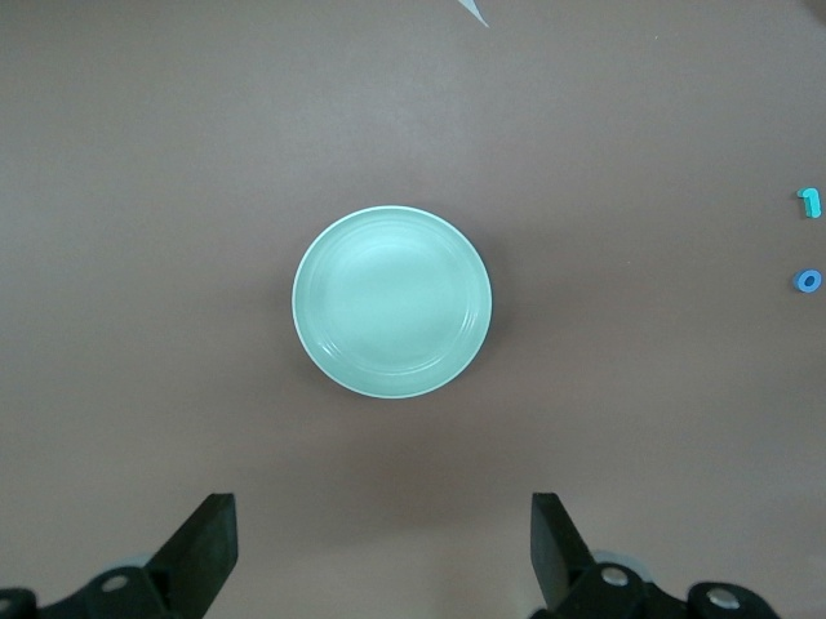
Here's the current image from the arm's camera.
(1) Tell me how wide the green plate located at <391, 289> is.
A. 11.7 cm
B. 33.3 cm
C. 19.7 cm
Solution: C.
